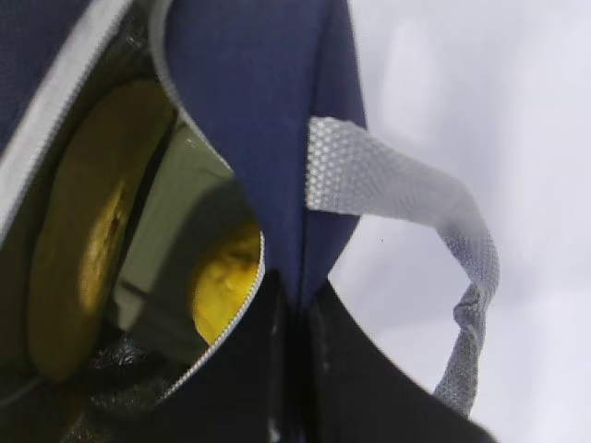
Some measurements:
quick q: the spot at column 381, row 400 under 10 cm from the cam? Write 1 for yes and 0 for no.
1
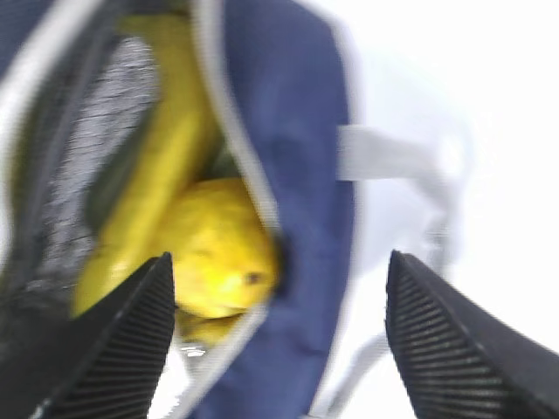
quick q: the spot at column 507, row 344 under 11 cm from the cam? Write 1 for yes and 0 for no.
1
